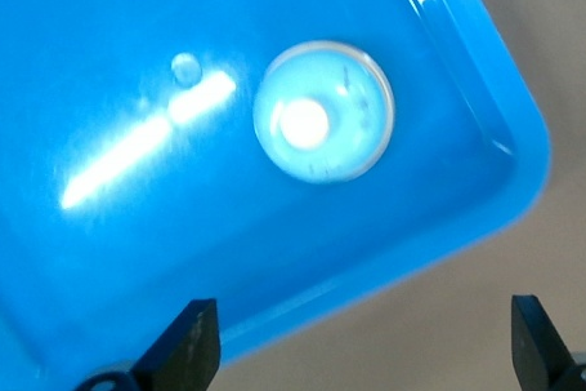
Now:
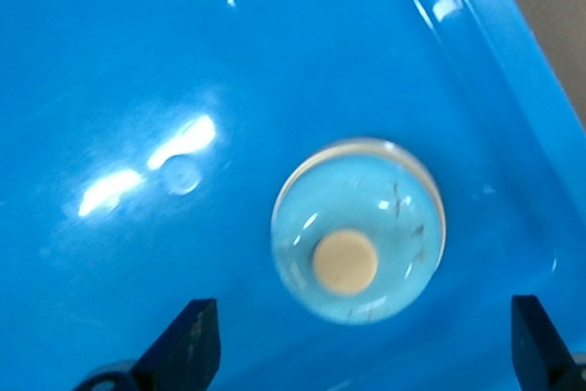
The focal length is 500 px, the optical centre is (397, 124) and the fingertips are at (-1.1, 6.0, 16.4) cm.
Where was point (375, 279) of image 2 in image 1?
[330, 139]
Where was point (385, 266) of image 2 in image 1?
[339, 130]
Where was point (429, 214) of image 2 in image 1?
[374, 94]
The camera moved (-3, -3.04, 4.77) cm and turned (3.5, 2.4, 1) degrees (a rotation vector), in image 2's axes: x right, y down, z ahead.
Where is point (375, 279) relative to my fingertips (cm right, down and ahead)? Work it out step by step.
Same point in image 1: (330, 139)
Lens distortion: small
Corrected for the turn = (330, 139) rotated by (-3.5, -2.4, -1) degrees = (309, 171)
Disparity in y = 171 - 279 = -108 px
Pixels from centre = 171 - 124 = 47 px
Depth = (focal length * move down - pixels from centre * move ahead) / disparity = (500 * (-3.04) - 47 * 4.77) / (-108) = (-1520 - 224.19) / (-108) = -1744.19 / (-108) = 16.1 cm
Right of the camera = (x - centre x) * depth / focal length = (375 - 397) * 16.1 / 500 = -0.7 cm
Down from the camera = (y - centre y) * depth / focal length = (279 - 124) * 16.1 / 500 = 5.0 cm
Offset = (right, down, depth) - fingertips = (-0.7, 5.0, 16.1) - (-1.1, 6.0, 16.4) = (0.4, -1.0, -0.3) cm
Would closing now pinch that exact spot? maybe
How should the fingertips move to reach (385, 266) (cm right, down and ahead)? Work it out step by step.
Same point in image 1: (339, 130)
Lens distortion: small
Corrected for the turn = (339, 130) rotated by (-3.5, -2.4, -1) degrees = (318, 162)
Disparity in y = 162 - 266 = -104 px
Pixels from centre = 162 - 124 = 38 px
Depth = (focal length * move down - pixels from centre * move ahead) / disparity = (500 * (-3.04) - 38 * 4.77) / (-104) = (-1520 - 181.26) / (-104) = -1701.26 / (-104) = 16.4 cm
Right of the camera = (x - centre x) * depth / focal length = (385 - 397) * 16.4 / 500 = -0.4 cm
Down from the camera = (y - centre y) * depth / focal length = (266 - 124) * 16.4 / 500 = 4.7 cm
Offset = (right, down, depth) - fingertips = (-0.4, 4.7, 16.4) - (-1.1, 6.0, 16.4) = (0.7, -1.3, 0.0) cm
Would closing now pinch that exact spot? maybe
